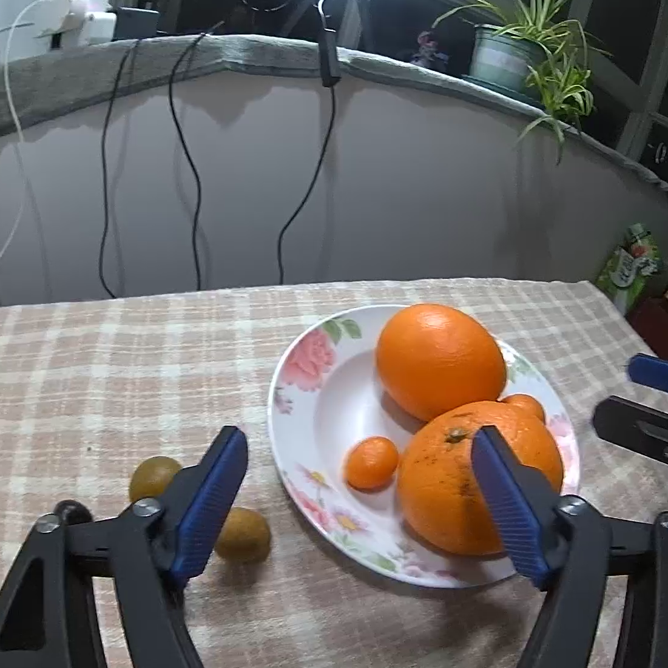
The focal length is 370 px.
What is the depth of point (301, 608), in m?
0.13
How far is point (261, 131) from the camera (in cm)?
36.3
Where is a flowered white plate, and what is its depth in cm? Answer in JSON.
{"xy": [328, 401], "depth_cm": 20.2}
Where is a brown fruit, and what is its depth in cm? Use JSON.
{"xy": [244, 539], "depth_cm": 13.3}
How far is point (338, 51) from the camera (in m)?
0.31
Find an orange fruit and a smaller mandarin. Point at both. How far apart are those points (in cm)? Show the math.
Orange fruit: at (439, 360), depth ≈ 18.3 cm
Smaller mandarin: at (372, 459), depth ≈ 16.9 cm
Difference across the image ≈ 5.7 cm
Depth difference = 18.3 − 16.9 = 1.4 cm
Total distance = √(difference across the image² + depth difference²) = √(5.7² + 1.4²) = 5.9 cm
